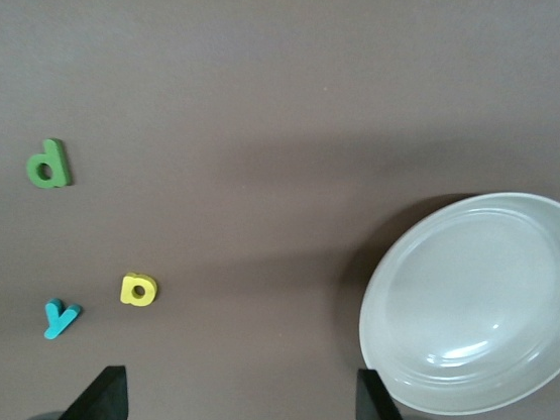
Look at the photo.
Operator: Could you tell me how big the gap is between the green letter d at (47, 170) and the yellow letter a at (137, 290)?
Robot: About 3.0 inches
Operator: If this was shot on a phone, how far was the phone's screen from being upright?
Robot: About 74 deg
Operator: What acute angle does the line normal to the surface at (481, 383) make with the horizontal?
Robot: About 67 deg
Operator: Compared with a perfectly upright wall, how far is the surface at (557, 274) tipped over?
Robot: About 74 deg
